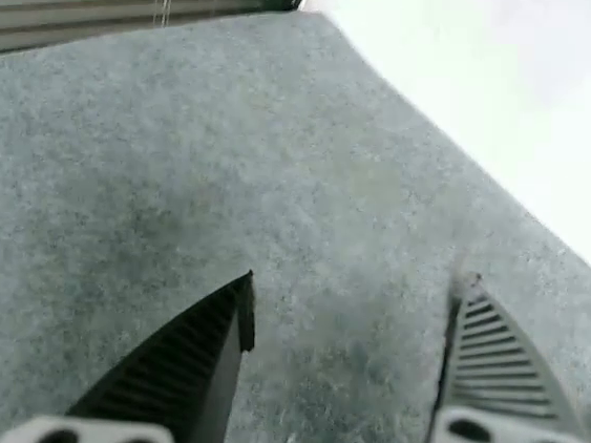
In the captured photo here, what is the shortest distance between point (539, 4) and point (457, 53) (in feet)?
0.28

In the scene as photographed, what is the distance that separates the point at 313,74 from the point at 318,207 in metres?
0.18

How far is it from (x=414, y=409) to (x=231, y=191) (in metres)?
0.21

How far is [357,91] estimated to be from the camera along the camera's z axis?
0.51m

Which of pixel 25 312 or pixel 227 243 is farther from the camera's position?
pixel 227 243

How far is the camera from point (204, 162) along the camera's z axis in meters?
0.39

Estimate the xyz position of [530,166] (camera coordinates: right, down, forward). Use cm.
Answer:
(23.1, -5.4, 47.3)

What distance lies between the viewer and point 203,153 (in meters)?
0.39

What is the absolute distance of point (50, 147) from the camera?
350 mm

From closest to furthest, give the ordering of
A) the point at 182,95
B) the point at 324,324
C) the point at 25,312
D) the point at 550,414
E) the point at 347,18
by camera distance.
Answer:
the point at 550,414
the point at 25,312
the point at 324,324
the point at 182,95
the point at 347,18

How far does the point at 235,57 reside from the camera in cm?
48.4

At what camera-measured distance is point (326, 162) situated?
0.44 meters

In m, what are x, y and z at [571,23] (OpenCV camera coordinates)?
(0.232, -0.166, 0.401)

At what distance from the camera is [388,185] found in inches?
17.58

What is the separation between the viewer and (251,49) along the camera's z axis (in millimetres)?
499

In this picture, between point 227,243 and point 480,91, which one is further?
point 480,91

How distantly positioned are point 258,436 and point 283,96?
0.31 metres

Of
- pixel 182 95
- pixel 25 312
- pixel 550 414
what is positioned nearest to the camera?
pixel 550 414

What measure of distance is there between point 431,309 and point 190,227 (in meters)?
0.20

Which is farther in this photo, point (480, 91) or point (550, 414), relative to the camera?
point (480, 91)

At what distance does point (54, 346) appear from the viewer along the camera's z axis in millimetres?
275

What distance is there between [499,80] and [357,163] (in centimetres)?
16.0

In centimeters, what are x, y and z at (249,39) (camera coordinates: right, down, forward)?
(-5.0, -19.7, 50.9)
